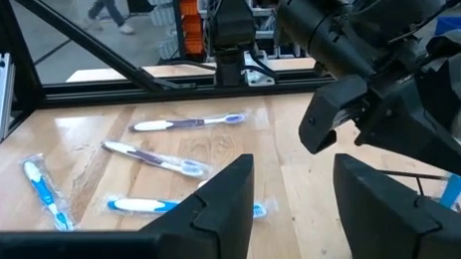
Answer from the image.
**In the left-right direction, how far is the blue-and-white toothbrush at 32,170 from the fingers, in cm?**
left: 31.4

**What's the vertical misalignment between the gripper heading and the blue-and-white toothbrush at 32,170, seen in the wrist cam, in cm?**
down: 16.5

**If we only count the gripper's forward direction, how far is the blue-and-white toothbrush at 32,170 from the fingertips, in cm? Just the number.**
26.8

